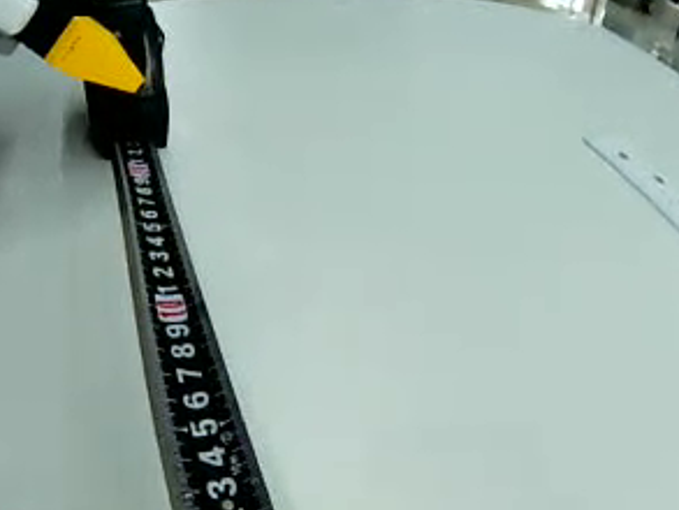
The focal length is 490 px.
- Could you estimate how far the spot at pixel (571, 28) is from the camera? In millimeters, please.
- 702 mm
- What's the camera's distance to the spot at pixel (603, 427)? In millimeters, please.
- 166 mm
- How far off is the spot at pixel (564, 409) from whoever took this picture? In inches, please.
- 6.7 in
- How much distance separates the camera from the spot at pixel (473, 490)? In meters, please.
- 0.142 m
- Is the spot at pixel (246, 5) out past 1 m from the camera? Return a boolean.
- False
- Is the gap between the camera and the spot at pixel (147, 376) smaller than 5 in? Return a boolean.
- False
